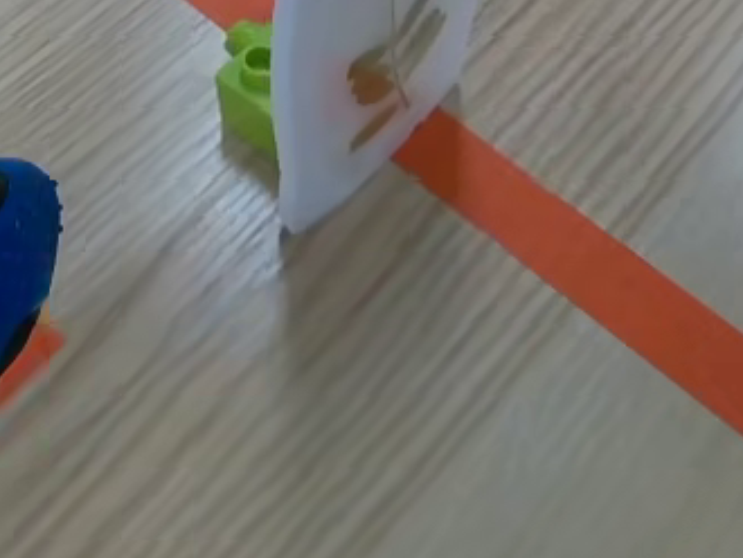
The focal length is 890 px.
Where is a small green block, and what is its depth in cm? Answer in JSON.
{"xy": [253, 84], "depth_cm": 19.3}
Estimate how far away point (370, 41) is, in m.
0.159
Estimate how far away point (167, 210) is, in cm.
19.6
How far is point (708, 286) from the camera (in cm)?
19.5
